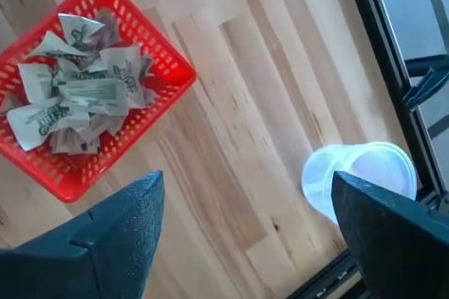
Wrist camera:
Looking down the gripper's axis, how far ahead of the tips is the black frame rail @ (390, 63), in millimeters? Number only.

310

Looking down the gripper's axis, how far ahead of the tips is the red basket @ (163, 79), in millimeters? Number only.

214

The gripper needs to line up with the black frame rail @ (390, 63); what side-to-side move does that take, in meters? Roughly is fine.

right 0.20

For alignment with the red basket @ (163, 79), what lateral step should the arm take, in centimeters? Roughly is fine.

left 7

